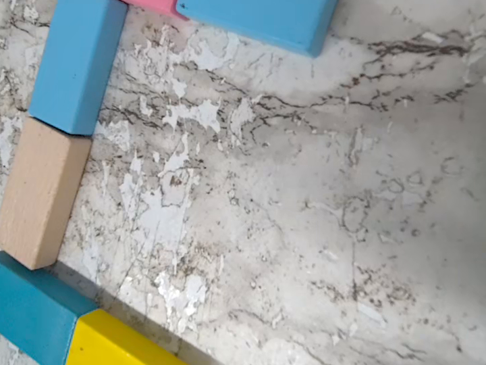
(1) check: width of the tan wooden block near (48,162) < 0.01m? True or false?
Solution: False.
